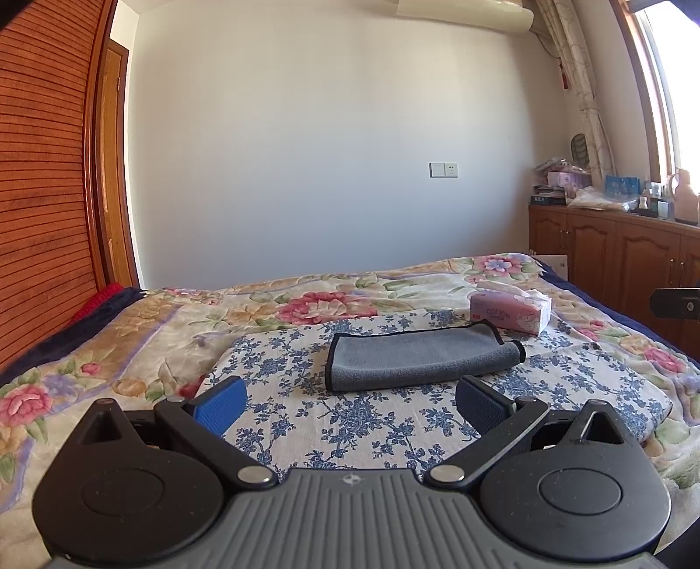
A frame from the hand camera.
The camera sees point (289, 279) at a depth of 111.2 cm.
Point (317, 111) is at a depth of 156.6 cm.
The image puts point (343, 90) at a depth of 153.6 cm.
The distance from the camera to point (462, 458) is 6.5 cm.
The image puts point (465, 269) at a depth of 106.3 cm.
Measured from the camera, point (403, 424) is 35.2 cm away.
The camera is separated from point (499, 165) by 170.8 cm.
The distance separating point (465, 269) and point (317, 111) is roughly 121.3 cm.
